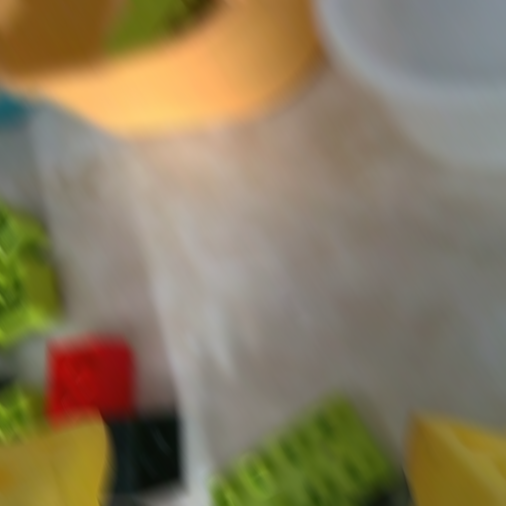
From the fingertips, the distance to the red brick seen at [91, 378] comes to 0.121 metres.
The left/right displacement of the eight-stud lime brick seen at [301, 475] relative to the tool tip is 0.015 metres to the right.
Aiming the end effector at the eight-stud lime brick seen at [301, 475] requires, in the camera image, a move down.
